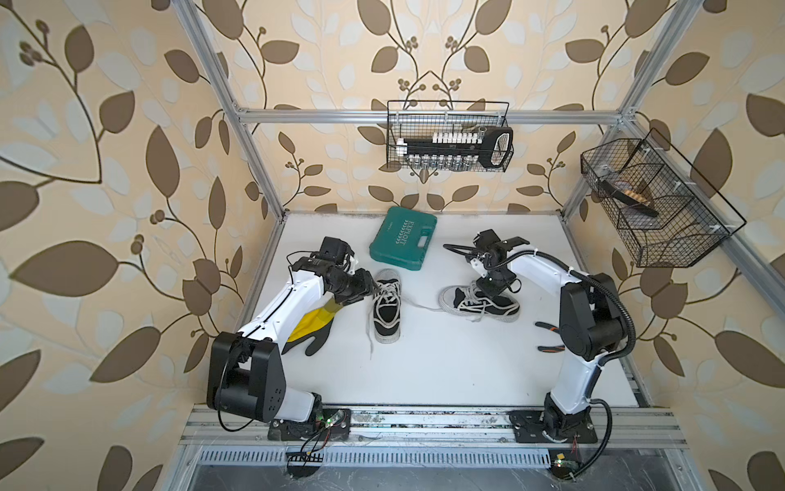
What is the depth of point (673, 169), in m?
0.75
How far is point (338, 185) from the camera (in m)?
1.16
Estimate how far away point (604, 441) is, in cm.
70.2
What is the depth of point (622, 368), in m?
0.86
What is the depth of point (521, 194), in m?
1.20
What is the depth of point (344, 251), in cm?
72.4
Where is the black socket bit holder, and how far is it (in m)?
(490, 147), 0.856 m
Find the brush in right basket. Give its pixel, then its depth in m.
(623, 191), 0.762 m
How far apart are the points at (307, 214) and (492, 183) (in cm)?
74.7
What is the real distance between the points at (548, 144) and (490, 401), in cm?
83.2
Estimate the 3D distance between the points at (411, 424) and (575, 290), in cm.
53.0
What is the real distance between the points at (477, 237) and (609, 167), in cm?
45.1
